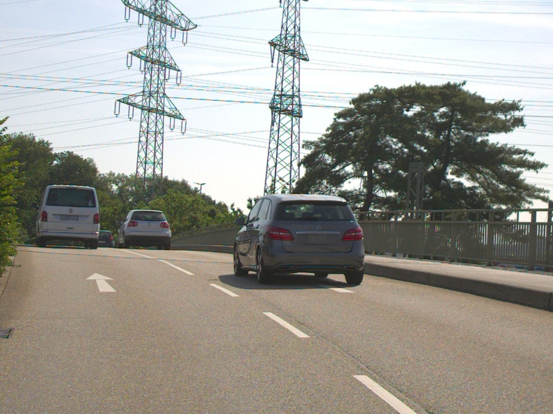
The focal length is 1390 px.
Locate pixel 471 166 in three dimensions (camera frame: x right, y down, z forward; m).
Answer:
(9.42, -1.96, 67.35)

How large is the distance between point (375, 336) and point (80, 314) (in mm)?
4280

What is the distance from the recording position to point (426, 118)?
65586 mm

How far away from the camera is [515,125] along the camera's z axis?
6436cm

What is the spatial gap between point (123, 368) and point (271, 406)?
2.24 metres

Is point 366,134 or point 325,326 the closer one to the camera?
point 325,326

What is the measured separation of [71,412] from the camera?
9.61 m

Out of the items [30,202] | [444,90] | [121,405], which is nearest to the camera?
[121,405]

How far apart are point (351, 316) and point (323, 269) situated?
5046mm

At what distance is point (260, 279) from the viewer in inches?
979

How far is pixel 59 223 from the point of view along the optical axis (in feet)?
137

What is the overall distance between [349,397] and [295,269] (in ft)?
38.6

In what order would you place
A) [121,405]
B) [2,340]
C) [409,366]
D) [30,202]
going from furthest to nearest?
[30,202]
[2,340]
[409,366]
[121,405]

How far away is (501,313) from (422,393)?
23.6ft

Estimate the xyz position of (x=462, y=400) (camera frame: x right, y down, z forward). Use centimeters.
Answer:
(137, 142, 1029)

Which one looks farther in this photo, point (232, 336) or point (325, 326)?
point (325, 326)

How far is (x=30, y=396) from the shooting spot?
33.8 feet

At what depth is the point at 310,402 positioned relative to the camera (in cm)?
1018

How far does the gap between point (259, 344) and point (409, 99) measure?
173ft

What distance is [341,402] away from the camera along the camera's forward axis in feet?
33.5

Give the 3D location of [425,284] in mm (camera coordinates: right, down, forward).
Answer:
(2546, 1316, 23763)

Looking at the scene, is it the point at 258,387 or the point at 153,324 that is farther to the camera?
the point at 153,324

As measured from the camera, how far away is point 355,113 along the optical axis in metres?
65.4
